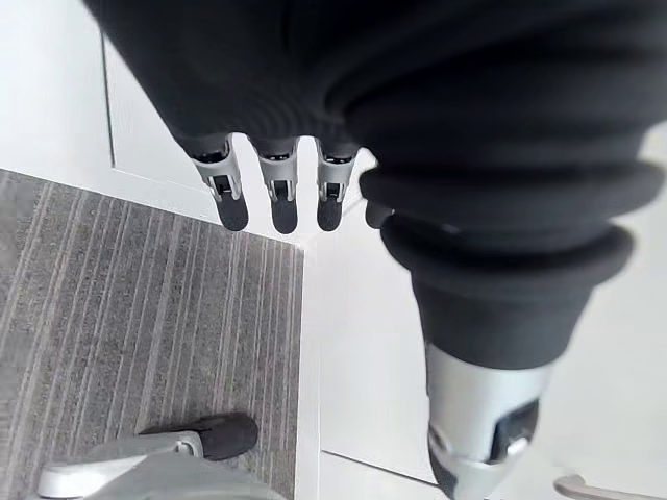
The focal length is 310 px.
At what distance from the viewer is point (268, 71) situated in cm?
5.5

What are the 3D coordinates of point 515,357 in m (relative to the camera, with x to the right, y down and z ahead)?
(0.034, 0.020, 0.063)

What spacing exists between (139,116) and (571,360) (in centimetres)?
52.7

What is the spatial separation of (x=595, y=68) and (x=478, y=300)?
3.7 cm

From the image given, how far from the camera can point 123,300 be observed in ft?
1.768

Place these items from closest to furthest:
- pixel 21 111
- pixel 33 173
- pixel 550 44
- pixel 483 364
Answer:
pixel 550 44
pixel 483 364
pixel 21 111
pixel 33 173

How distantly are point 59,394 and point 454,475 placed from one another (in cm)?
60.4

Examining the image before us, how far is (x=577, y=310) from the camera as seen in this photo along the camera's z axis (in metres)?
0.063

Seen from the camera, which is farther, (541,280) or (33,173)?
(33,173)

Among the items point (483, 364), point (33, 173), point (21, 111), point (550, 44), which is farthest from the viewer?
point (33, 173)

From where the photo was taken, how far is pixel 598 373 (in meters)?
0.232

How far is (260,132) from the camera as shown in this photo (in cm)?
7.4

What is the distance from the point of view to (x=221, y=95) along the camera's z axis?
0.063 m

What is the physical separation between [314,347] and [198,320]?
226 mm

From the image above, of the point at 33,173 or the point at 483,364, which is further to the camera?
the point at 33,173

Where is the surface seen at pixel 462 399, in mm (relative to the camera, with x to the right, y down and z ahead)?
(28, 33, 73)

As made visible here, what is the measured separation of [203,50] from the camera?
53 mm

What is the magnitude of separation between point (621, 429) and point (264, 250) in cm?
61.5

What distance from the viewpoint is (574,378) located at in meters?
0.244

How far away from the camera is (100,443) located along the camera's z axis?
469mm

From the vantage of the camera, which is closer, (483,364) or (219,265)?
(483,364)

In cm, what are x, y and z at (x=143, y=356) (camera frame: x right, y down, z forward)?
(-33.4, 16.8, 53.1)

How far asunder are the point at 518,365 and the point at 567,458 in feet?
0.851
